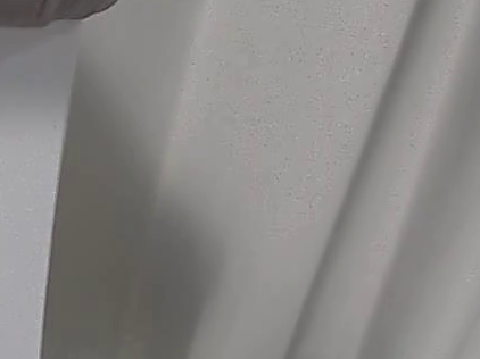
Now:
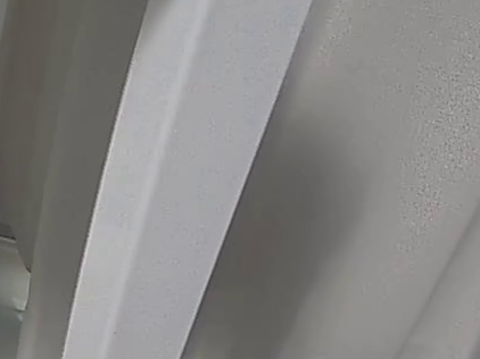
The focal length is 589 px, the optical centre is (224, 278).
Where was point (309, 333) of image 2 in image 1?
out of view
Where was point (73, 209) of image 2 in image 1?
out of view
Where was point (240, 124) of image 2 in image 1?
[24, 337]
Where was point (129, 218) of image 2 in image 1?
out of view
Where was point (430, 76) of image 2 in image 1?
[268, 147]
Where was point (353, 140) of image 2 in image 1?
[213, 203]
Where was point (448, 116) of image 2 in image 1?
[287, 180]
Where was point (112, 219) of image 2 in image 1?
out of view
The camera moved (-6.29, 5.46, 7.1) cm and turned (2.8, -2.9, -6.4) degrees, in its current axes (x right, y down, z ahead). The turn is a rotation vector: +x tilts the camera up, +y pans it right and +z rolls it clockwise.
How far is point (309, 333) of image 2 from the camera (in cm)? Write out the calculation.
In image 1: out of view, so can't triangulate
Estimated depth ≈ 42.1 cm
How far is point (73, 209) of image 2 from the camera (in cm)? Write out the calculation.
In image 1: out of view, so can't triangulate
Estimated depth ≈ 34.2 cm
